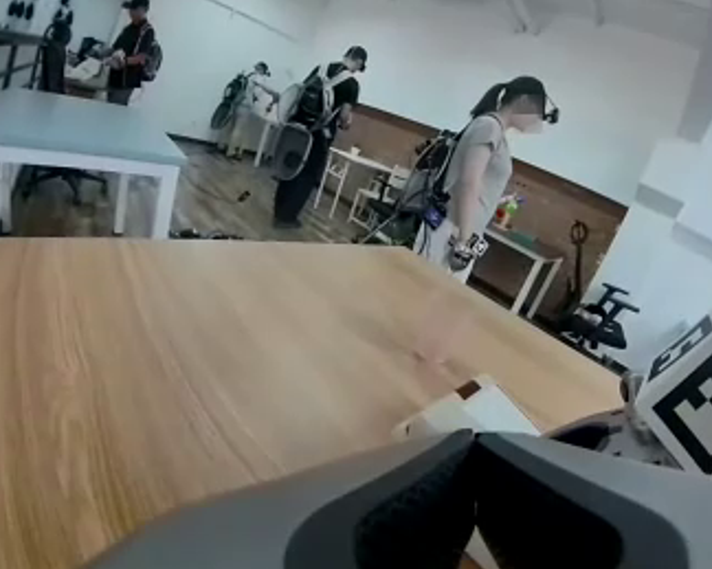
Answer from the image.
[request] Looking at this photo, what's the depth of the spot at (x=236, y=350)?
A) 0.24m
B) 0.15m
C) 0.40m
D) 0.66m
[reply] C) 0.40m
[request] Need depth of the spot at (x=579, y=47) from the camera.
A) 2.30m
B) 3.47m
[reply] A) 2.30m
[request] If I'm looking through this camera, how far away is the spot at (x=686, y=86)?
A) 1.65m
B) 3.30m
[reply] A) 1.65m
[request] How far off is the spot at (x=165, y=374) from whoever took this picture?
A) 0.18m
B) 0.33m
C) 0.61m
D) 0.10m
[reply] B) 0.33m
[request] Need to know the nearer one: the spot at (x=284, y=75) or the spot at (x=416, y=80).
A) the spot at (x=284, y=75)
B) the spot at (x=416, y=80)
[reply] B) the spot at (x=416, y=80)
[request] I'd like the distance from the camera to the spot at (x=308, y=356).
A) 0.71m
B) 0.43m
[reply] B) 0.43m
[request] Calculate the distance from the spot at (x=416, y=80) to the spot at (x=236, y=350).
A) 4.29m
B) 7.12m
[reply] A) 4.29m
